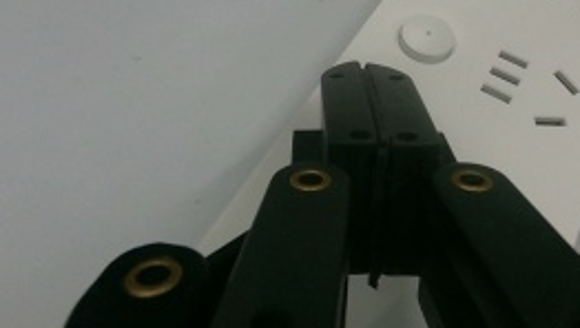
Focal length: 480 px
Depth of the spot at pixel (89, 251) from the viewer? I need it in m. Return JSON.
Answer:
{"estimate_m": 0.133}
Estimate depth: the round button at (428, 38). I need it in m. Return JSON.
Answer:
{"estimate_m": 0.121}
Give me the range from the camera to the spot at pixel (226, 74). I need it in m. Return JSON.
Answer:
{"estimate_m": 0.158}
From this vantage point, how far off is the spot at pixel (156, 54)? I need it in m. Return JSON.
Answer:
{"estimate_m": 0.163}
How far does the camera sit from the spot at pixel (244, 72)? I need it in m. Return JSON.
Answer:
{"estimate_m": 0.159}
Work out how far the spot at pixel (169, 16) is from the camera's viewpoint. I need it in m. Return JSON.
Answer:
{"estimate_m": 0.170}
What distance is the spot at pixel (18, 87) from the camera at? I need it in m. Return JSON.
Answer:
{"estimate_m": 0.158}
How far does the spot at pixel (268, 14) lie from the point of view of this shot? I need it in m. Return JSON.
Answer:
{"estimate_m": 0.170}
